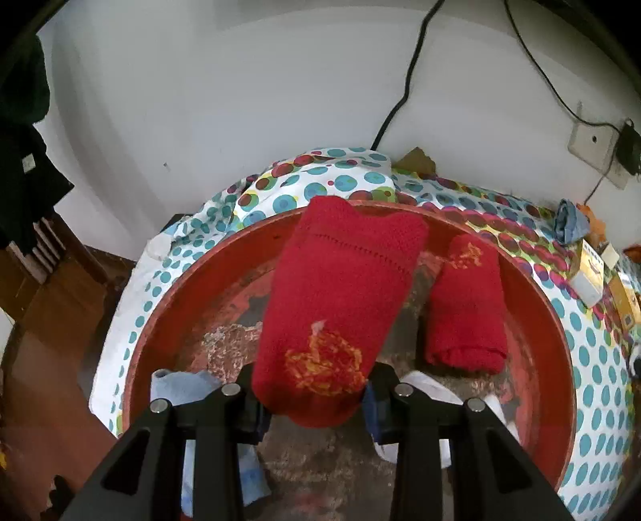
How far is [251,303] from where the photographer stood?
19.9 cm

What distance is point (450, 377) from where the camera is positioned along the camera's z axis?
0.148m

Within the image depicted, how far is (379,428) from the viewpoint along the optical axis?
0.064 metres

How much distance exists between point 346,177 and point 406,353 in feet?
0.637

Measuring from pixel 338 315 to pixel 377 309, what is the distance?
14 mm

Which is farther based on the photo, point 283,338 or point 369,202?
point 369,202

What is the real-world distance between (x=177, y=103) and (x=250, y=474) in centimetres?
52.2

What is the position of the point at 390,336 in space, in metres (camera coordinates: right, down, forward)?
(0.055, 0.045, 0.174)

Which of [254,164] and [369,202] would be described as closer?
[369,202]

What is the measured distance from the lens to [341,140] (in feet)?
1.039

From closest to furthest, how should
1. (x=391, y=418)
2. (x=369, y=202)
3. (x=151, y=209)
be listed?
(x=391, y=418) → (x=369, y=202) → (x=151, y=209)

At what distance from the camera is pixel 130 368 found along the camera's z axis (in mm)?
127

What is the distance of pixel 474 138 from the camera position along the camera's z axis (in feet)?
0.787

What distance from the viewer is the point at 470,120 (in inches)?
8.78

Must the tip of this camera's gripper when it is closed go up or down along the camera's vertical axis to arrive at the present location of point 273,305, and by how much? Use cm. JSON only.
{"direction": "up", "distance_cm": 2.4}

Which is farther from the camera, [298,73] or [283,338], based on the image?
[298,73]

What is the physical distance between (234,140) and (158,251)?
291 mm

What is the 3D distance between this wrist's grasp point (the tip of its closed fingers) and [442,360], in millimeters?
81

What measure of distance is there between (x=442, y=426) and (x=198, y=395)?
125 mm

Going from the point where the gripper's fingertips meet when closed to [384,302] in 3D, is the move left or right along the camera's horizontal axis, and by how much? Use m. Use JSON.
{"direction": "right", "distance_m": 0.024}

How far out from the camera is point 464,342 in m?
0.129

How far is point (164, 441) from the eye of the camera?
0.048 meters

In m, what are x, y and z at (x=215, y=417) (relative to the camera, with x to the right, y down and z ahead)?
(-0.030, 0.042, 0.060)

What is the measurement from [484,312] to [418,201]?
17.2 cm

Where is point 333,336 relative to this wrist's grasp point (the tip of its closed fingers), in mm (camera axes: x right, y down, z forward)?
(6, -16, -53)

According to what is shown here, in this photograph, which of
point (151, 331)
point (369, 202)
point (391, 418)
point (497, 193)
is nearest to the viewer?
point (391, 418)

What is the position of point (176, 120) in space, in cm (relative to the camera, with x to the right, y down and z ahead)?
(-26.6, -29.6, 34.0)
